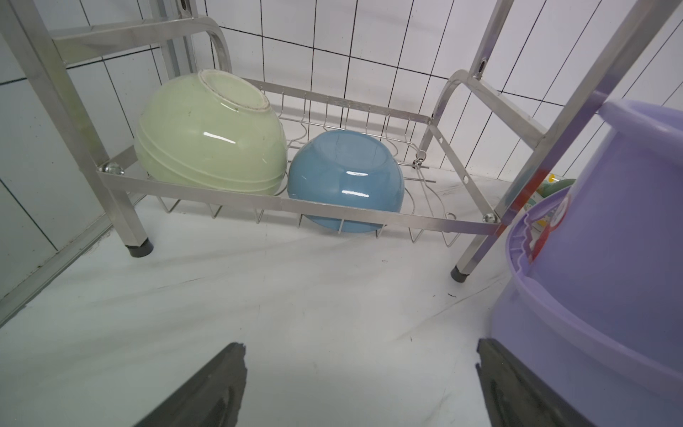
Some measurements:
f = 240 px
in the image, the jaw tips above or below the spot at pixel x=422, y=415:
above
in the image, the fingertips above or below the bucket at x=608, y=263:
below
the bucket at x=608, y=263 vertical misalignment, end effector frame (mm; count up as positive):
+15
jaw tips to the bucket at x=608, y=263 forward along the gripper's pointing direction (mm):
33
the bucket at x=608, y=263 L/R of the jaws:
right
